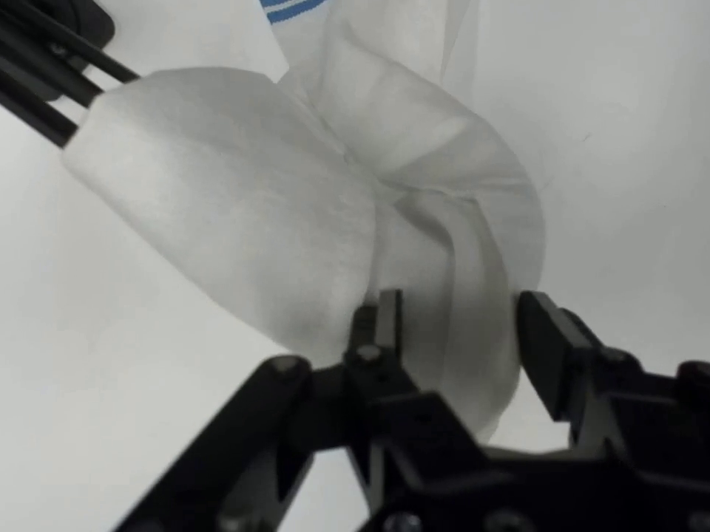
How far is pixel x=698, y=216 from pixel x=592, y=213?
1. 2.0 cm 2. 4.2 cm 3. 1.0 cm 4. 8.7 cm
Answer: 4
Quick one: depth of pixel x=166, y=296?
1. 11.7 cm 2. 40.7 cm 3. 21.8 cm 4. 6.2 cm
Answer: 2
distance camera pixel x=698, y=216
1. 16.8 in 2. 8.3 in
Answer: 1
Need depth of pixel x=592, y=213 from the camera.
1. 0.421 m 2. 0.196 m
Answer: 1
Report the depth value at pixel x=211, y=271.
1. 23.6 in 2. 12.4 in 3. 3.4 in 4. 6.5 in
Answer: 4
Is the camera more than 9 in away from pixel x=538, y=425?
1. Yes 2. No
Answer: 1
